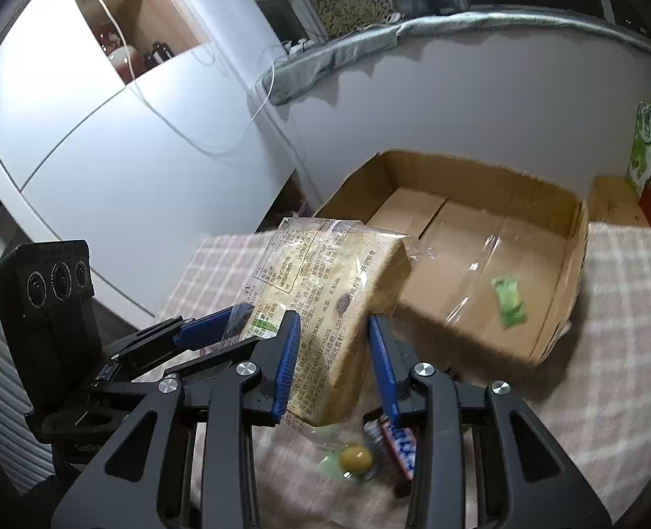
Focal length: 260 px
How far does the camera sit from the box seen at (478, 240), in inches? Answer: 9.4 in
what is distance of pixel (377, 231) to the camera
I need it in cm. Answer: 13.1 cm
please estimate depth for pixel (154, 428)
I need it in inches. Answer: 2.0 in
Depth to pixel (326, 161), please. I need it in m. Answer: 0.772 m
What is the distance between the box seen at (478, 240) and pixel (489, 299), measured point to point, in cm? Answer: 7.1 cm
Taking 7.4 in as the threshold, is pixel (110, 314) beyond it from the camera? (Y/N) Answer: Y
